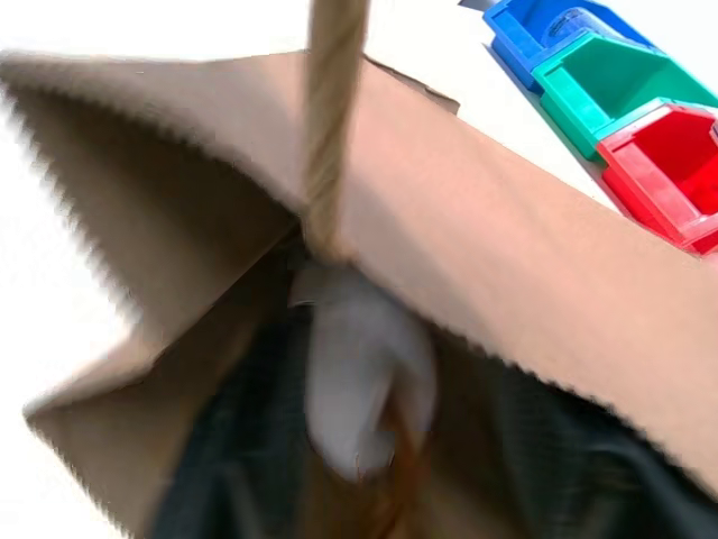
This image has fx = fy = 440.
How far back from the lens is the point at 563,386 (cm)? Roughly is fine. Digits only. 6
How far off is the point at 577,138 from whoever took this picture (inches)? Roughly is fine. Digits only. 16
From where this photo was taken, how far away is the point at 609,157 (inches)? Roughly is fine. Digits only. 15
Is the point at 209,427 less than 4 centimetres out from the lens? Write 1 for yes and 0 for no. 0
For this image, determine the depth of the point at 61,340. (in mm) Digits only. 156
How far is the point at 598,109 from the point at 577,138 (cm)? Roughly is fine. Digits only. 3
